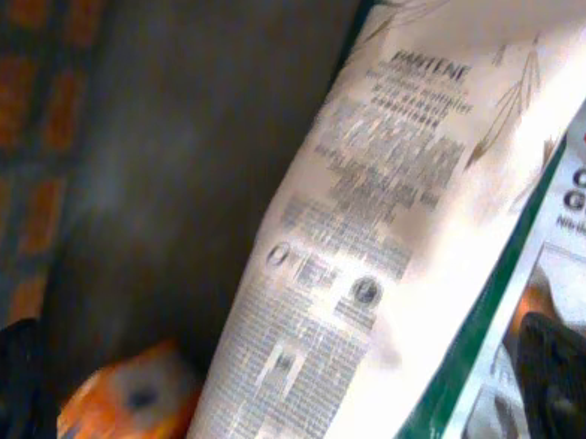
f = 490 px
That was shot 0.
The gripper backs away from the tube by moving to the left.
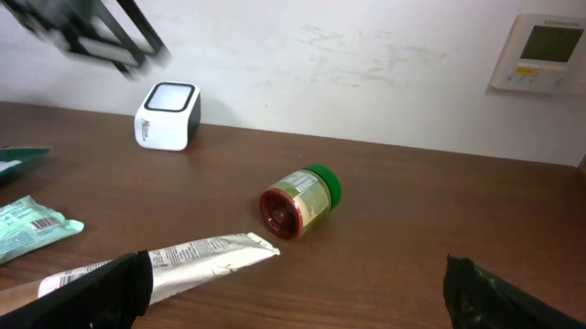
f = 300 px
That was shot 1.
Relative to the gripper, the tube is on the left.
